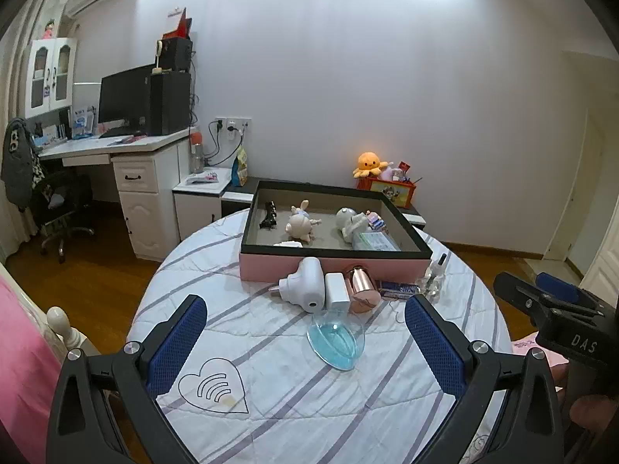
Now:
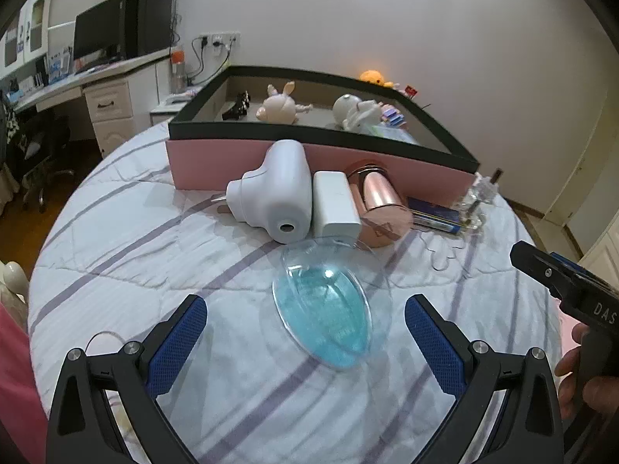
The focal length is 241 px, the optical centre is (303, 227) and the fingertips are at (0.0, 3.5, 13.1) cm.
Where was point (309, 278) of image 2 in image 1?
[325, 329]
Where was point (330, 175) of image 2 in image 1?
[334, 275]
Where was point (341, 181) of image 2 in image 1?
[340, 278]
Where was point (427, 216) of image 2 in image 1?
[395, 291]
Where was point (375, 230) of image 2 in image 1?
[360, 303]
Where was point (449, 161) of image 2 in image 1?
[408, 257]
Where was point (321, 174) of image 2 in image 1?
[329, 275]
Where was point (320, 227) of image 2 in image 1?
[329, 304]
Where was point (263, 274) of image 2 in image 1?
[301, 328]
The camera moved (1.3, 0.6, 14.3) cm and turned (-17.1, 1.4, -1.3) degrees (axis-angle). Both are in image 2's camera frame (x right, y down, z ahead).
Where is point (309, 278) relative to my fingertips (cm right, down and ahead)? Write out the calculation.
Same point in image 1: (325, 329)
Lens distortion: too large to triangulate
Depth: about 14.1 cm
Right of the camera = (x - centre x) * depth / focal length = (309 - 303) * 14.1 / 241 = 0.4 cm
Down from the camera = (y - centre y) * depth / focal length = (278 - 227) * 14.1 / 241 = 3.0 cm
From the fingertips = (right, down, depth) - fingertips = (0.4, 3.0, 14.1) - (0.0, 3.5, 13.1) = (0.4, -0.5, 1.0) cm
Would closing now pinch that exact spot? maybe
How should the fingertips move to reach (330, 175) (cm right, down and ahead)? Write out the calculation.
Same point in image 1: (334, 275)
Lens distortion: too large to triangulate
Depth: about 16.0 cm
Right of the camera = (x - centre x) * depth / focal length = (330 - 303) * 16.0 / 241 = 1.8 cm
Down from the camera = (y - centre y) * depth / focal length = (175 - 227) * 16.0 / 241 = -3.5 cm
From the fingertips = (right, down, depth) - fingertips = (1.8, -3.5, 16.0) - (0.0, 3.5, 13.1) = (1.8, -7.0, 2.9) cm
Would closing now pinch that exact spot? no
